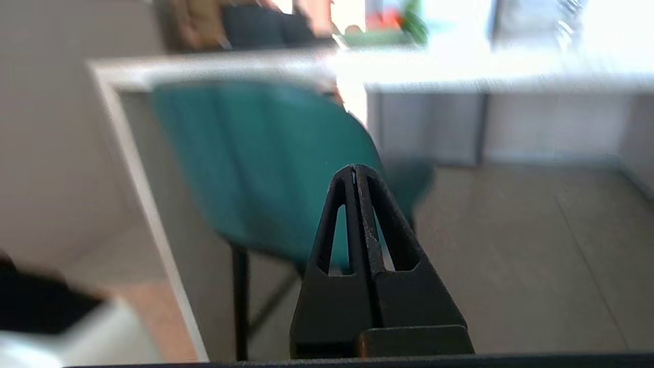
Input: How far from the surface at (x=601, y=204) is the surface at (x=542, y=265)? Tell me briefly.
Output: Close to 2.1 ft.
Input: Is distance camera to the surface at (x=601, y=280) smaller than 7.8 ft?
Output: yes
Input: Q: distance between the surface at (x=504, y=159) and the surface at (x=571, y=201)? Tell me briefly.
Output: Roughly 1.7 ft in a straight line.
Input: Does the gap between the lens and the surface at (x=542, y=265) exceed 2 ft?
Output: yes
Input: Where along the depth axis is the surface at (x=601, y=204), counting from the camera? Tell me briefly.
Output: The depth is 5.3 ft.
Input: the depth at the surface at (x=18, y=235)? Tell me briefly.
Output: That's 4.3 ft.
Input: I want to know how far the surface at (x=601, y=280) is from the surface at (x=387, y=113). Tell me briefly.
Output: The distance is about 4.6 ft.
